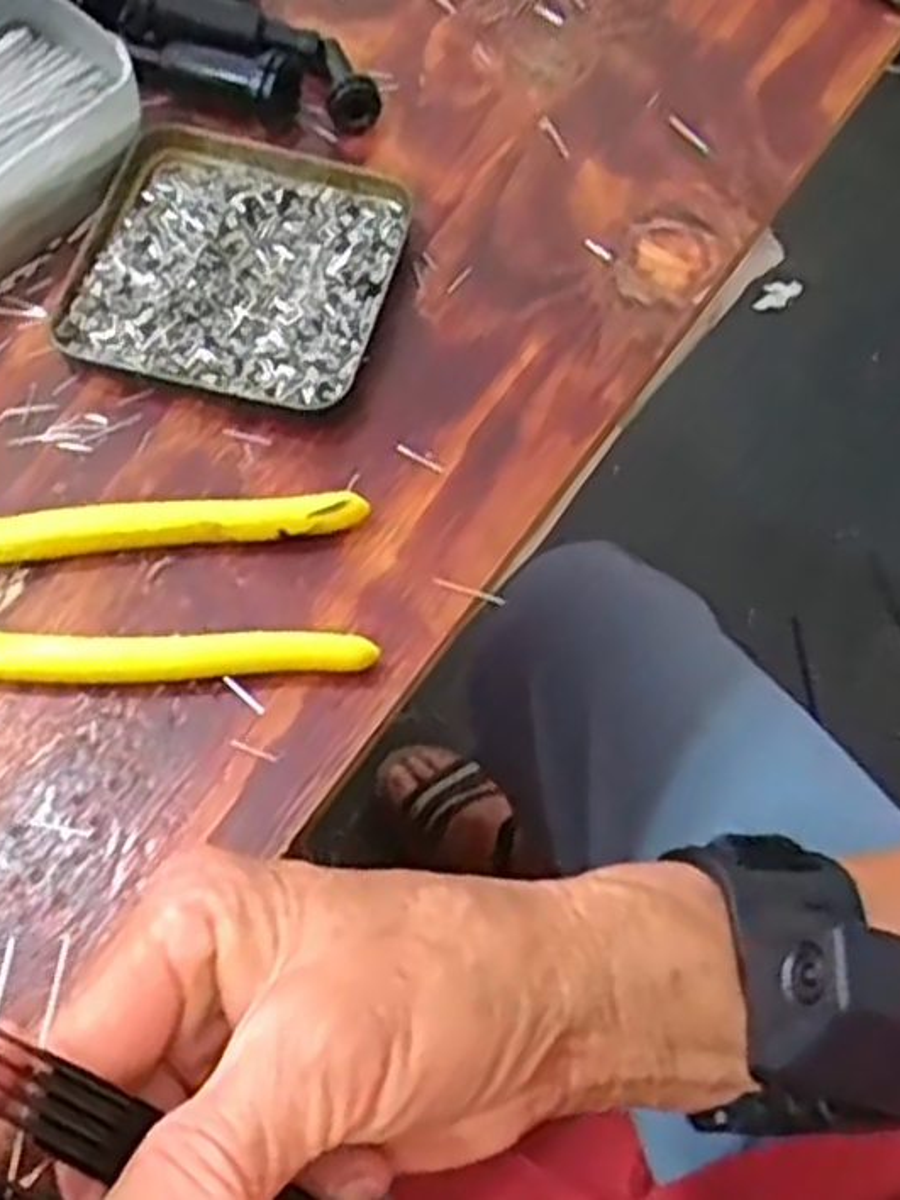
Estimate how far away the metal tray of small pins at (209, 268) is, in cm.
38.0
